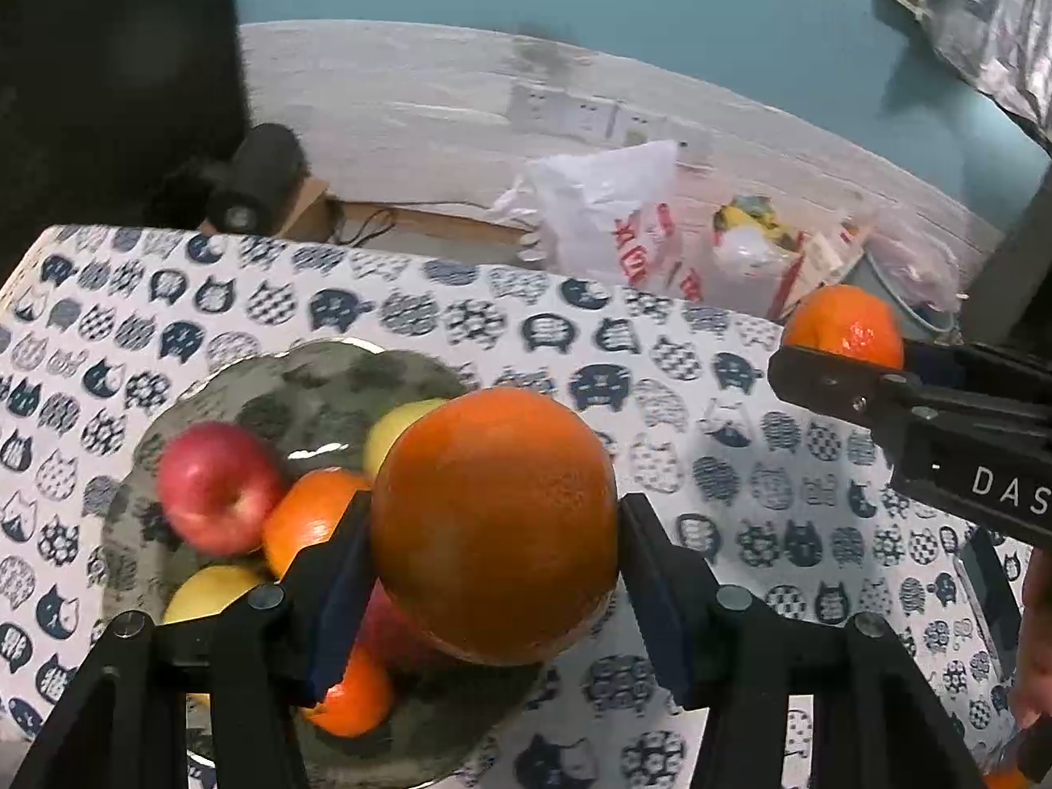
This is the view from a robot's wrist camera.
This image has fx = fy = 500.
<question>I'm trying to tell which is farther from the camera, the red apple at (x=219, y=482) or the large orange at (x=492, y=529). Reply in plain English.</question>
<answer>The more distant is the red apple.</answer>
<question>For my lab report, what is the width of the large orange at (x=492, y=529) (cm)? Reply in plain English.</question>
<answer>I'd put it at 5.0 cm.</answer>
